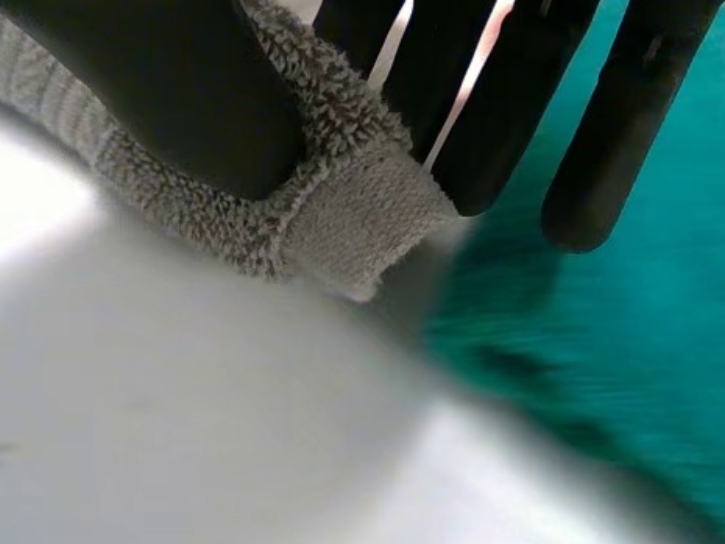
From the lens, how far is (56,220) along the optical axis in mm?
139

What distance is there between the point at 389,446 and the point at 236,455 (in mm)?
38

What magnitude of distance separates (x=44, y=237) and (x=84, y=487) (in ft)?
0.176

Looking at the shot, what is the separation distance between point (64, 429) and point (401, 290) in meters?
0.090

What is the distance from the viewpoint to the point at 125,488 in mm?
123

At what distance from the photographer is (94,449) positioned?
0.123 m

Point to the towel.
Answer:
(339, 197)

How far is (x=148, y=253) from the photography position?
0.478 ft

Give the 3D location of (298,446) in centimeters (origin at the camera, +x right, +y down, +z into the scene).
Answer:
(-1.4, 3.9, 14.2)

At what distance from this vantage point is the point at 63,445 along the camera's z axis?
0.121 m

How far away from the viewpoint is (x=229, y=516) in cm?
12.9

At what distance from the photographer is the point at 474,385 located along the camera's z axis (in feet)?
0.563

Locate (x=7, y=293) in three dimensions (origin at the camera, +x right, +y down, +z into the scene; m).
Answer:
(-0.072, 0.004, 0.128)

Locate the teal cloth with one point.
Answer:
[705,332]

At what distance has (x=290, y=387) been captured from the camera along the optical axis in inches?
5.78
